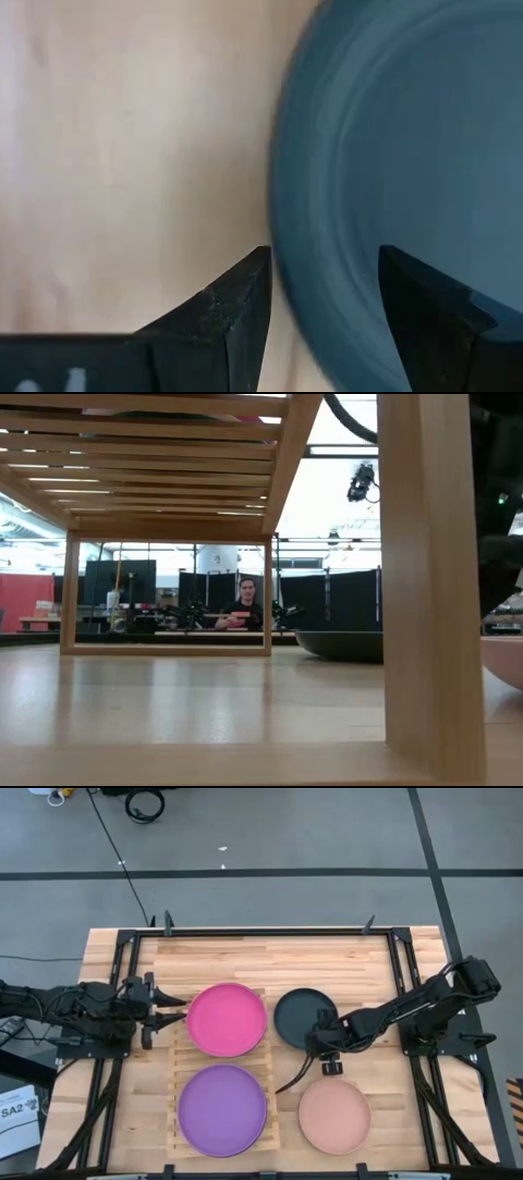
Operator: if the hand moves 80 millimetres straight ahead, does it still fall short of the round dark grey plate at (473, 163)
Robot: No.
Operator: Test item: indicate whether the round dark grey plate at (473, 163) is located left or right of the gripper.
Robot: right
